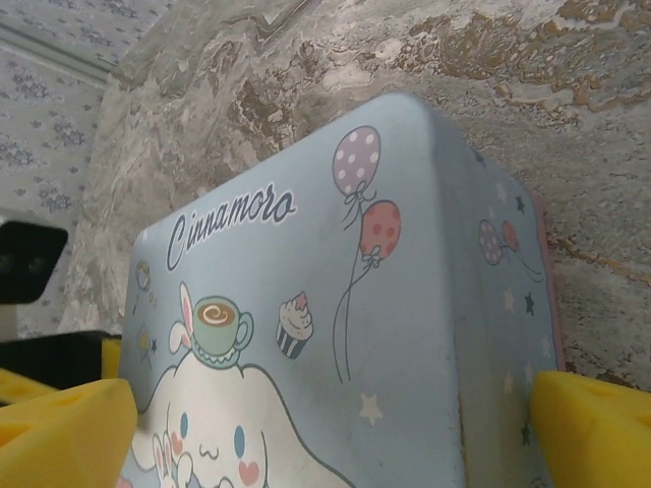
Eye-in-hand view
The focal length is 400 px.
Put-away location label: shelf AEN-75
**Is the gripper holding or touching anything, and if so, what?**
A light blue decorated box is between its fingers, but it isn't clear whether they are touching it.

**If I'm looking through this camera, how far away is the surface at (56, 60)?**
Looking through the camera, the surface at (56, 60) is about 658 millimeters away.

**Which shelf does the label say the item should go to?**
Shelf AEN-75

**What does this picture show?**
A light blue box decorated with a white long-eared cartoon character, balloons and a cupcake sits between two yellow gripper fingers, with a mottled grey and brown surface behind it.

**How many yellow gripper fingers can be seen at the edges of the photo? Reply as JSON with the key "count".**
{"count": 2}

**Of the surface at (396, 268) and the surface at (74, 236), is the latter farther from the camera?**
Yes.

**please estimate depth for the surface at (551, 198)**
In camera coordinates, the surface at (551, 198) has a depth of 133 millimeters.

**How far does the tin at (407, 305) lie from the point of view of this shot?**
The tin at (407, 305) sits 78 millimeters from the camera.

